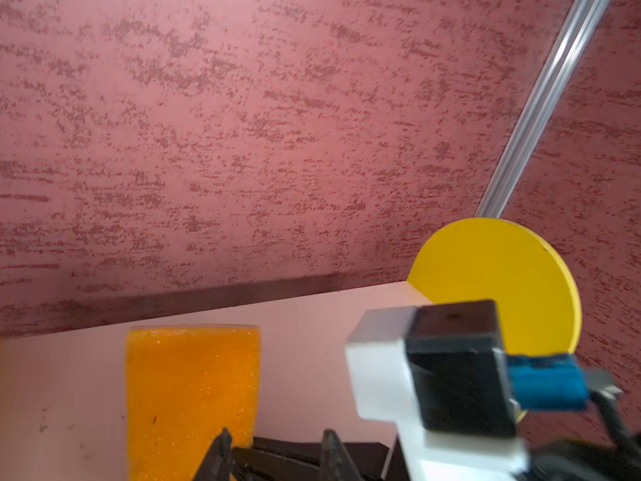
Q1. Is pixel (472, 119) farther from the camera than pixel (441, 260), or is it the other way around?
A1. Pixel (472, 119)

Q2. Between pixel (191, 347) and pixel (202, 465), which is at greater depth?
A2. Pixel (191, 347)

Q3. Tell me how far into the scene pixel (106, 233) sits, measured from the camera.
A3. 399 mm

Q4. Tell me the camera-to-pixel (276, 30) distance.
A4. 399 mm

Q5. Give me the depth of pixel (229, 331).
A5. 169 mm

